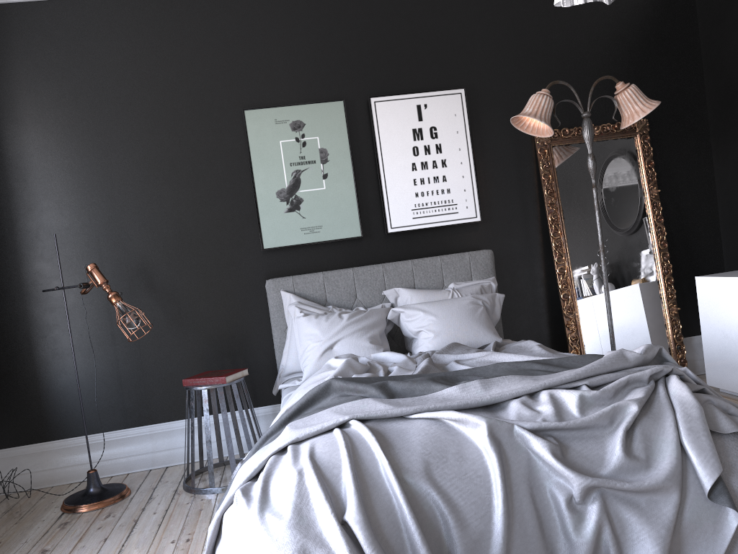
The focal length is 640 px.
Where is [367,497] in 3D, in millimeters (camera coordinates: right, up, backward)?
(-4, -740, -2279)

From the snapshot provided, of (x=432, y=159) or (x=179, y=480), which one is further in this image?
(x=432, y=159)

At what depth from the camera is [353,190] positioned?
495cm

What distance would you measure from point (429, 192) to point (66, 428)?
3.27 meters

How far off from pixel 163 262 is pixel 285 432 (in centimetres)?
255

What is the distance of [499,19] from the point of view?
202 inches

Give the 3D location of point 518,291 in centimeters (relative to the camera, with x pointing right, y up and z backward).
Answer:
(122, -1, -522)

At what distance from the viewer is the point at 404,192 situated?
197 inches

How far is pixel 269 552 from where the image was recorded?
2211 millimetres

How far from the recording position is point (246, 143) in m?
4.88

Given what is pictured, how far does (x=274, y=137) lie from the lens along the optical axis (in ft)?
15.9

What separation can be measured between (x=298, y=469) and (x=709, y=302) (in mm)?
3688

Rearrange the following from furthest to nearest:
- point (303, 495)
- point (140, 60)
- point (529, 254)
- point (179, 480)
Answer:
point (529, 254), point (140, 60), point (179, 480), point (303, 495)

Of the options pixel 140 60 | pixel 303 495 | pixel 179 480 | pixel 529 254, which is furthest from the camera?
pixel 529 254

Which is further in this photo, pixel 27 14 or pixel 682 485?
pixel 27 14

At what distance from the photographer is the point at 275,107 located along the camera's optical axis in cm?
485

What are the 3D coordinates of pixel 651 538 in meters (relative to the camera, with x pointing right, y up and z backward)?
(0.99, -0.87, -2.24)

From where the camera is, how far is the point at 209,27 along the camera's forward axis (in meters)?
4.81

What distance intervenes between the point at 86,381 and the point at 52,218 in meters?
1.23

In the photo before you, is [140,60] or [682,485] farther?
[140,60]

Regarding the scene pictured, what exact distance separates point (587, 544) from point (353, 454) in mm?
886

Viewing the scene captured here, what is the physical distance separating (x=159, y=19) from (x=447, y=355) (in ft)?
10.8

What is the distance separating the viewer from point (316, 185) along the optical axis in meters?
4.91
